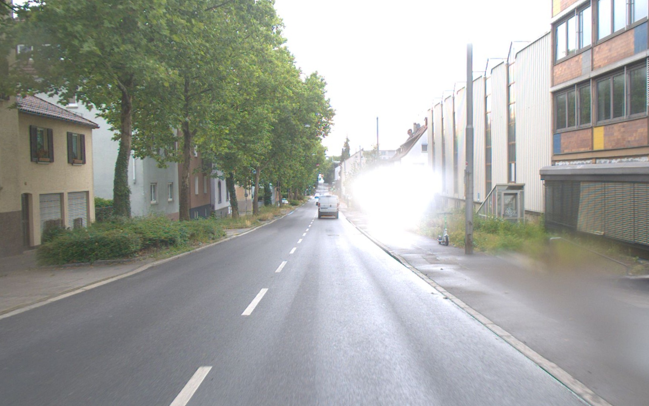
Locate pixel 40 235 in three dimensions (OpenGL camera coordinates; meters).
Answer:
(-11.66, -1.27, -26.90)

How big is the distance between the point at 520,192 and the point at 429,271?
19959 mm

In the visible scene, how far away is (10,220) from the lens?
77.7ft

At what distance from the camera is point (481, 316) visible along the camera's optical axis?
29.5ft

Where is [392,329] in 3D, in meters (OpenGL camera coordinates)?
(0.87, -1.53, -8.14)

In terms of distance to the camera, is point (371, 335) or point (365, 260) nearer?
point (371, 335)

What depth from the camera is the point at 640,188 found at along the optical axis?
894 inches

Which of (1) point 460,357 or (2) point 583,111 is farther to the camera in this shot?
(2) point 583,111

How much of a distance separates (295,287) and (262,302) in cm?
204

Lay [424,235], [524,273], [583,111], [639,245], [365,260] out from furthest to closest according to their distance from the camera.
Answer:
[583,111] → [424,235] → [639,245] → [365,260] → [524,273]

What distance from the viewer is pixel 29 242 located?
26.3 metres

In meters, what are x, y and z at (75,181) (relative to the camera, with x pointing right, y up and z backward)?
(-11.69, 0.96, -30.67)

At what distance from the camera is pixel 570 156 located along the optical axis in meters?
30.5

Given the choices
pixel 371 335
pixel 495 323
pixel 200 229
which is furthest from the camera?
pixel 200 229

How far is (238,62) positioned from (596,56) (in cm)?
1690

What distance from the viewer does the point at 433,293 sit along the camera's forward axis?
37.6 ft

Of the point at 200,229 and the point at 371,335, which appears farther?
the point at 200,229

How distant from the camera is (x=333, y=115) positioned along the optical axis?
71541 mm

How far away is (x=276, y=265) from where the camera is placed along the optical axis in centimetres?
1695

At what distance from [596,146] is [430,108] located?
43.8 m

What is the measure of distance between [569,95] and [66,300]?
26644 mm

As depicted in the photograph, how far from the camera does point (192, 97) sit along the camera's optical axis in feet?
91.0

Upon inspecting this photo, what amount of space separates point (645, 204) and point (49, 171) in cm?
2377
